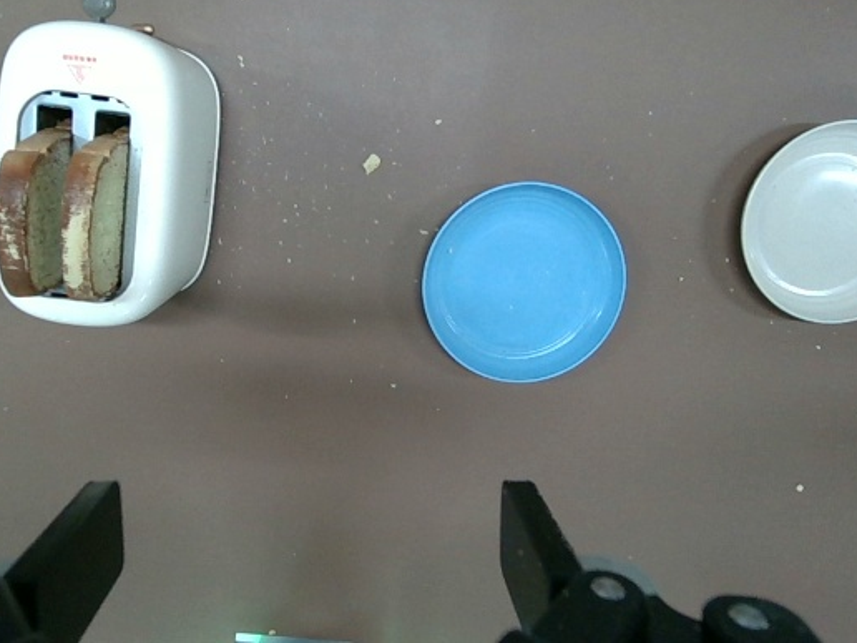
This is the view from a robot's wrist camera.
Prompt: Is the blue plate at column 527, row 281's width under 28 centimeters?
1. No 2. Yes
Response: 2.

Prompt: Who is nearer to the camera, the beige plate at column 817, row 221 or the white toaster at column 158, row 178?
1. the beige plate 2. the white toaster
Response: 2.

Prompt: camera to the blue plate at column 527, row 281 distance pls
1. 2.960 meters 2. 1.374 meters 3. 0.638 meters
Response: 3.

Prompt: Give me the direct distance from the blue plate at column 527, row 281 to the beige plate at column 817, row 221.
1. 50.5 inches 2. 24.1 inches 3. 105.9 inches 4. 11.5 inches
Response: 4.

